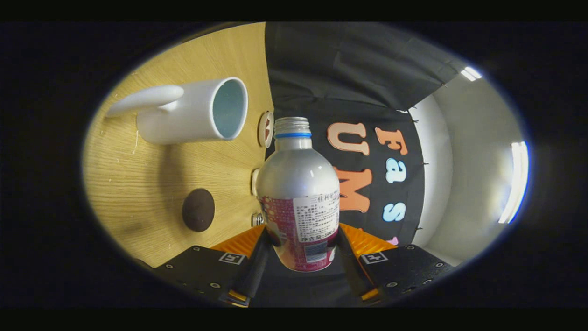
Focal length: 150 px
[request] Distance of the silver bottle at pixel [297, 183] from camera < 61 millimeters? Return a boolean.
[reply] False
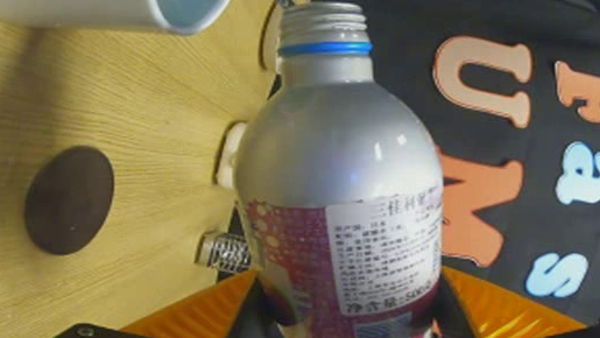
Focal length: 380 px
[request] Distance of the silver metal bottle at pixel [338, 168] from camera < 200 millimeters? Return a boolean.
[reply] True
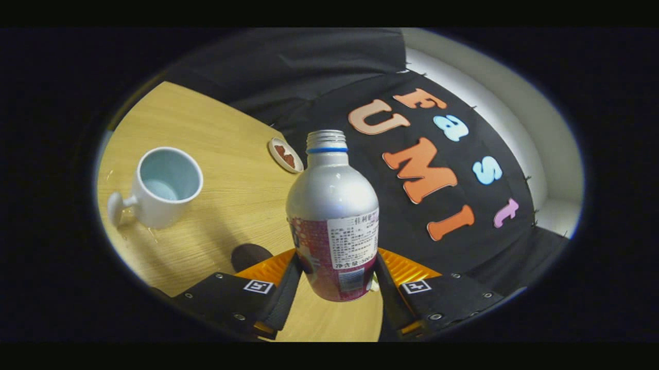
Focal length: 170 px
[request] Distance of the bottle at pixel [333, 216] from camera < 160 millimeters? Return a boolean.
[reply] True
